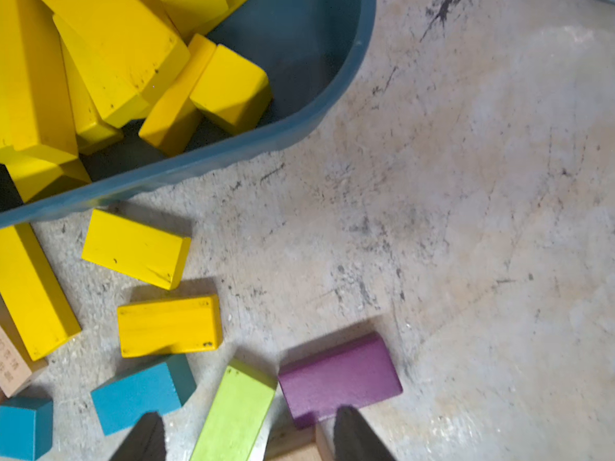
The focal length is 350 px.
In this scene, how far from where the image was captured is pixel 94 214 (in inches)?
7.53

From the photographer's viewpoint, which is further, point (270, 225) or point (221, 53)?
point (270, 225)

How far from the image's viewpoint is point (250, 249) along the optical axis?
0.206 m

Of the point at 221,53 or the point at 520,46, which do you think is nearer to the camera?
the point at 221,53

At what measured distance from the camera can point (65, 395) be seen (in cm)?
20.1

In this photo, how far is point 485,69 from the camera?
0.689 ft

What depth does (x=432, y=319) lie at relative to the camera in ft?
0.671

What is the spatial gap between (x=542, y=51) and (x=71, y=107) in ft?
0.833

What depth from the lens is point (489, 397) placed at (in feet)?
0.666

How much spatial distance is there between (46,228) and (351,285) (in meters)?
0.199

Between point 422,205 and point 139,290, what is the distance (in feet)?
0.567

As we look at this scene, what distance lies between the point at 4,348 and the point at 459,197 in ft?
0.930

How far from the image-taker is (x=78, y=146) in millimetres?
189

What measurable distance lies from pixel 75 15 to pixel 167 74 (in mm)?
51

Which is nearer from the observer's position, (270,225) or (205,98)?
(205,98)

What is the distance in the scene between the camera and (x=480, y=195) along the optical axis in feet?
0.680

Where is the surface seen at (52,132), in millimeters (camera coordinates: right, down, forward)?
(-128, -46, 157)

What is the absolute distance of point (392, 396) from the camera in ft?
0.619

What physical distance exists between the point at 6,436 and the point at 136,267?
133mm

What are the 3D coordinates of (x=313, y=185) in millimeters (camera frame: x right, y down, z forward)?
(2, -24, 207)

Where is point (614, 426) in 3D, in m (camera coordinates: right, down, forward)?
(0.149, 0.092, 0.203)
